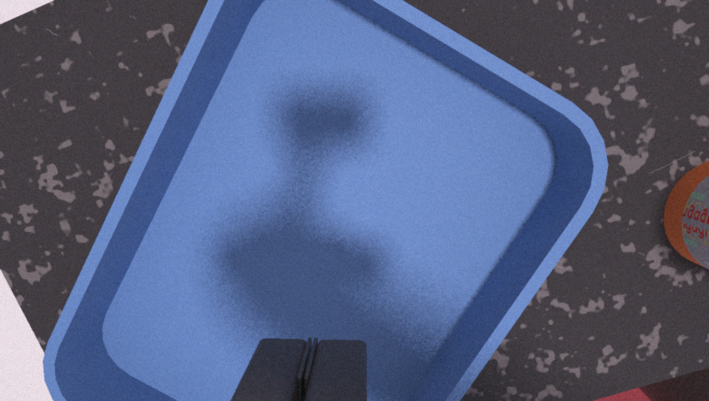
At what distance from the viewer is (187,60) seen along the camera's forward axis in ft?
0.654

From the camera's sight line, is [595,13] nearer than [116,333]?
Yes

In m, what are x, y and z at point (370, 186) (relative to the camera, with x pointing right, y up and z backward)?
(0.009, 0.008, -0.247)

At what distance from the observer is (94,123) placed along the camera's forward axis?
0.251 m

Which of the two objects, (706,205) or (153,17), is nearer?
(706,205)

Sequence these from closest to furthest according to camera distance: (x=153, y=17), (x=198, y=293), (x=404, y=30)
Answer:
(x=404, y=30)
(x=153, y=17)
(x=198, y=293)

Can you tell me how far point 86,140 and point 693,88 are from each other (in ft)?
1.078

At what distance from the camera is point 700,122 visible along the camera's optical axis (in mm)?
235

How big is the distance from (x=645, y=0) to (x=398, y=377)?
24.2 cm

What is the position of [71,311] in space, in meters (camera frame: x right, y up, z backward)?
(-0.142, -0.056, -0.225)

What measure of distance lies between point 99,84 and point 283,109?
103 millimetres

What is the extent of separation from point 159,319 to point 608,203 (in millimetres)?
266

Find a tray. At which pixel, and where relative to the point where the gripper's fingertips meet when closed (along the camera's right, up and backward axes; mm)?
(327, 207), offset (-4, 42, -127)

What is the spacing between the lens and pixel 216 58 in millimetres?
220

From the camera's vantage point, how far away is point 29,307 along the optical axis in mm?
274

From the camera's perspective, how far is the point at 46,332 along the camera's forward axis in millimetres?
277

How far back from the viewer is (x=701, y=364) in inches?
10.22

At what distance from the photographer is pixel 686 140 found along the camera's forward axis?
0.778 ft
